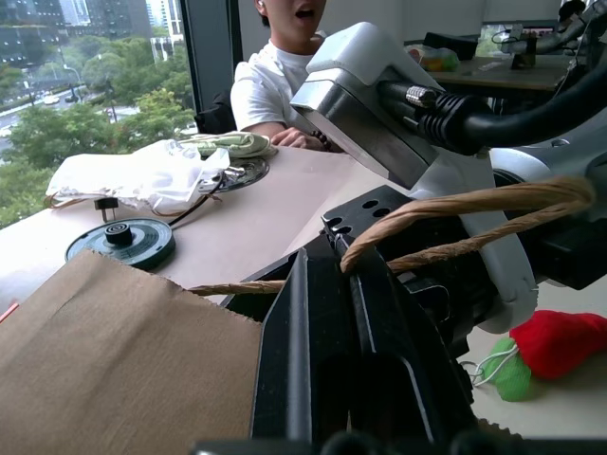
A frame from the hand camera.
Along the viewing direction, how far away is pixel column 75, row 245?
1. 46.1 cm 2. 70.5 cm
1.
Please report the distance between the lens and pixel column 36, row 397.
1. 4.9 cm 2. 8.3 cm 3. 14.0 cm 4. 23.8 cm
2.
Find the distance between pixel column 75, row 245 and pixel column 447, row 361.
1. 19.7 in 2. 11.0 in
1.
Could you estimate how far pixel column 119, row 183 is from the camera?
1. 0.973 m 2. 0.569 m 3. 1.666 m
2.
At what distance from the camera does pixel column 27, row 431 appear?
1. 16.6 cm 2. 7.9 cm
2.
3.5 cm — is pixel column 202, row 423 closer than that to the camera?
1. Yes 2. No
2.
